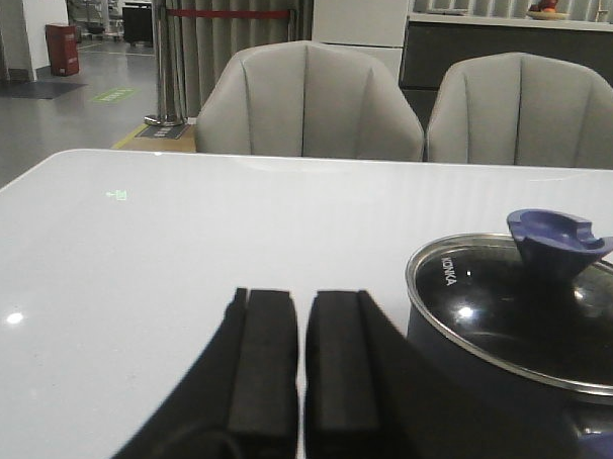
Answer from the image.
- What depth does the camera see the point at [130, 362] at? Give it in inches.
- about 14.8 inches
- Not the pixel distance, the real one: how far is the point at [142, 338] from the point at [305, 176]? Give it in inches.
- about 16.9 inches
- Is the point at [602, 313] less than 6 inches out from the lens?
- no
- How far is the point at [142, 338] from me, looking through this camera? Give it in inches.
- about 15.8 inches
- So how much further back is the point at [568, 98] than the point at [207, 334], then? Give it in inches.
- about 25.0 inches
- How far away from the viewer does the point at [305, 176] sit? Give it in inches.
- about 30.4 inches
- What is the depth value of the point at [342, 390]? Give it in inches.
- about 3.3 inches
